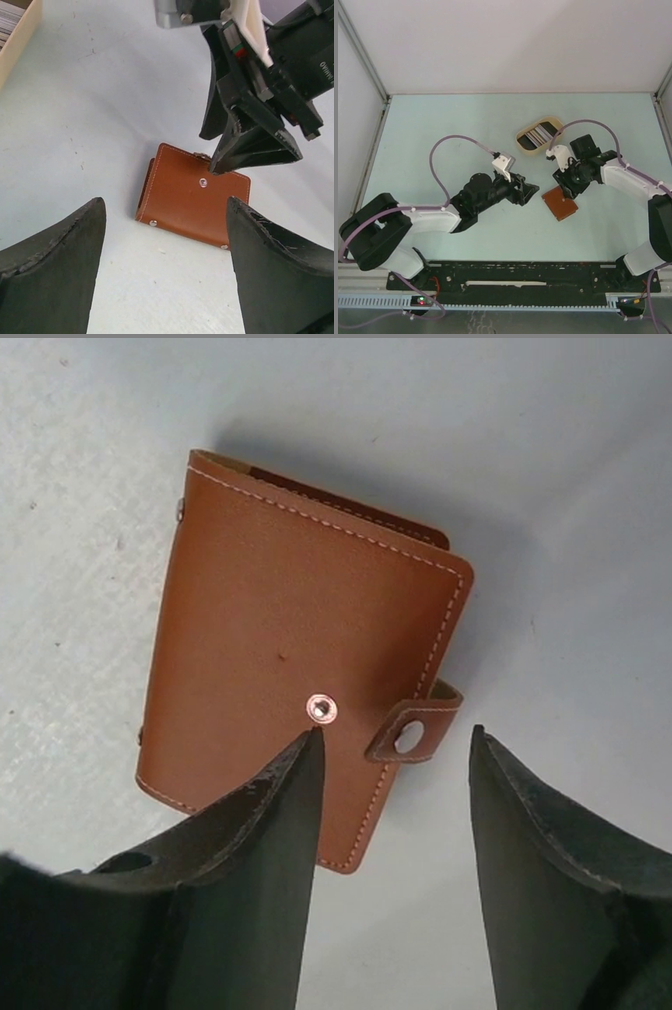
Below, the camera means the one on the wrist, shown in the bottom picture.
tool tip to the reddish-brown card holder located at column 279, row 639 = 4.2 centimetres
